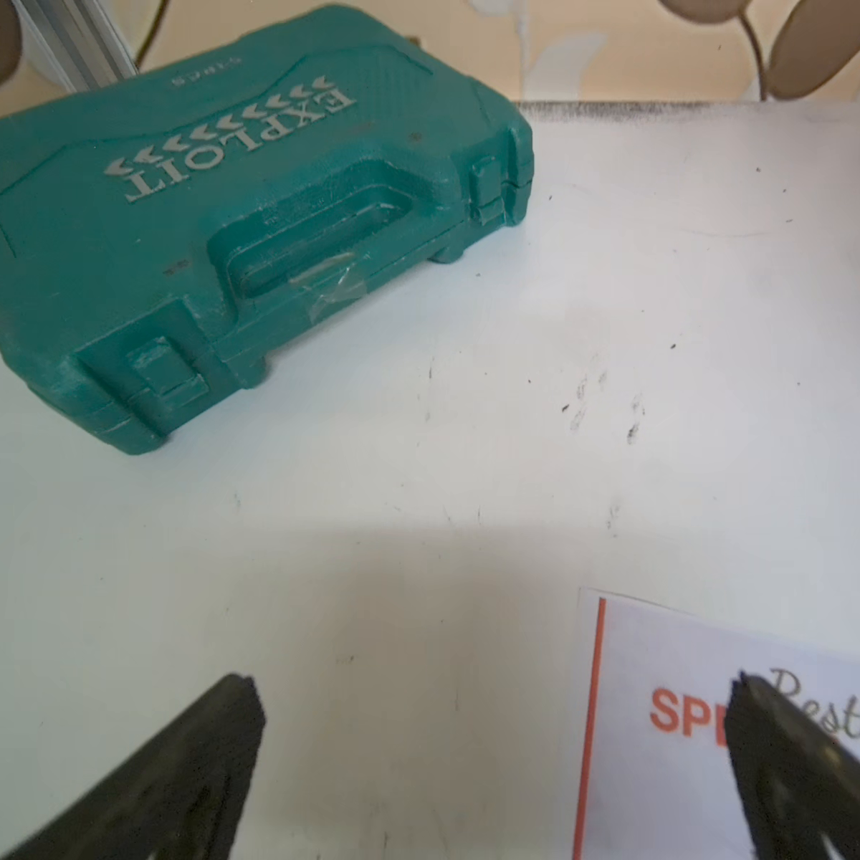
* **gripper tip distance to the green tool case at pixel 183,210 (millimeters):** 219
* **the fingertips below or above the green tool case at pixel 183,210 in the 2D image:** below
